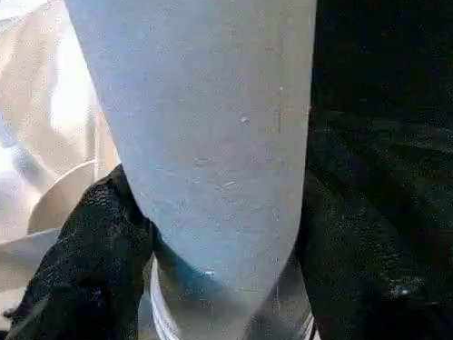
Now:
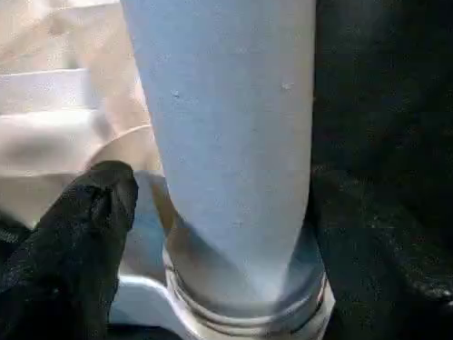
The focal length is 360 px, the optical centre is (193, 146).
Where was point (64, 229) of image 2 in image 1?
on the gripper
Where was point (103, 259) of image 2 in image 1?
on the gripper
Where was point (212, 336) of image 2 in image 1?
out of view
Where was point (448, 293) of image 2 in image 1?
on the gripper
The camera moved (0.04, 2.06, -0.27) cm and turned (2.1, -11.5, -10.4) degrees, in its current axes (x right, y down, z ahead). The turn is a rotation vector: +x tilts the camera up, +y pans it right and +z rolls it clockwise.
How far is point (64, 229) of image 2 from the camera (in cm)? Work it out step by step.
Same point in image 1: it moves with the camera, so can't triangulate
Depth ≈ 6.0 cm
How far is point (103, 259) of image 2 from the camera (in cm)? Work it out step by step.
Same point in image 1: it moves with the camera, so can't triangulate
Depth ≈ 6.4 cm
